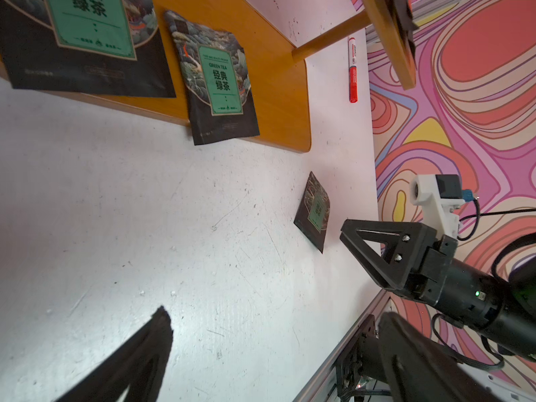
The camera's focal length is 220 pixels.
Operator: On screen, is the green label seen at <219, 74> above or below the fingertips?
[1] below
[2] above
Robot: 2
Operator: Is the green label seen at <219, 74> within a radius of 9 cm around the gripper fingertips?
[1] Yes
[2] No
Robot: 2
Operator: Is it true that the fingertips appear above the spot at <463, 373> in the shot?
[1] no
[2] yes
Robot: 2
